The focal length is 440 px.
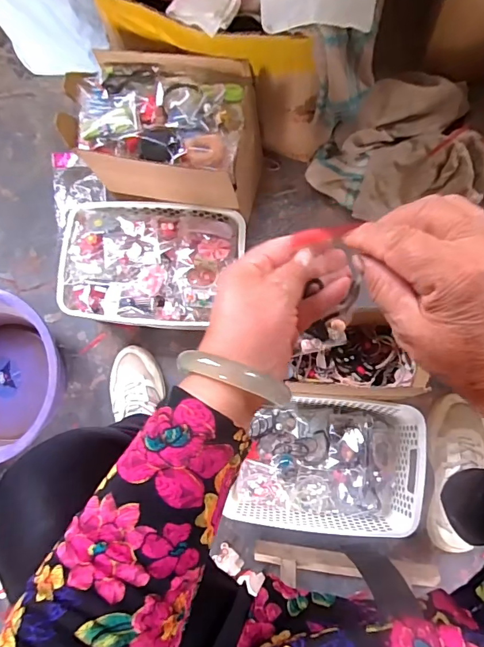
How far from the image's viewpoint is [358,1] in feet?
2.040

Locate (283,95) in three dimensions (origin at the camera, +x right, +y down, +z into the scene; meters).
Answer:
(0.056, -0.312, 0.702)

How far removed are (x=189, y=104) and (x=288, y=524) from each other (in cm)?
61.5

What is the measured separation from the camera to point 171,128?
0.660 meters

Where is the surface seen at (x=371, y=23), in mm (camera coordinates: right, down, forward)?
(155, -356, 627)

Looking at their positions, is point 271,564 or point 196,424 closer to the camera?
point 196,424

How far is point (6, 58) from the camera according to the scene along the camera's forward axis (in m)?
0.972

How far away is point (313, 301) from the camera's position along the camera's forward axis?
1.057 feet

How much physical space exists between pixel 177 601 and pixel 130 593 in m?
0.032

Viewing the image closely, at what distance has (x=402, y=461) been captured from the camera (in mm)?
688

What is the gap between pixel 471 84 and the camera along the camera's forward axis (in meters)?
0.846

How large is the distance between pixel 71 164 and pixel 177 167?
0.327 meters

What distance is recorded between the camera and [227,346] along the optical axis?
0.868ft

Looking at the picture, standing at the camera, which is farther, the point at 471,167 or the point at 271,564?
the point at 471,167

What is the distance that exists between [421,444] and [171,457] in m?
0.513

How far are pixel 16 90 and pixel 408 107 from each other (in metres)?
0.735

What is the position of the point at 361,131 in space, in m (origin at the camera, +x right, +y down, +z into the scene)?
(0.184, -0.287, 0.768)

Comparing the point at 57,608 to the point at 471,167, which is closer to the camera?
the point at 57,608

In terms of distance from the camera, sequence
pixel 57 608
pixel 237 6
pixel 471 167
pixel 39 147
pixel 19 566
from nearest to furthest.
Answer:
pixel 57 608, pixel 19 566, pixel 237 6, pixel 471 167, pixel 39 147

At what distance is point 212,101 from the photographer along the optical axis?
2.127 feet

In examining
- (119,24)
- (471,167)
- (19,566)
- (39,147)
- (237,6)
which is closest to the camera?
(19,566)

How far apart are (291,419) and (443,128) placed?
542 mm

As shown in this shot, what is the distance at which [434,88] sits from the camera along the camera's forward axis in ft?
2.589
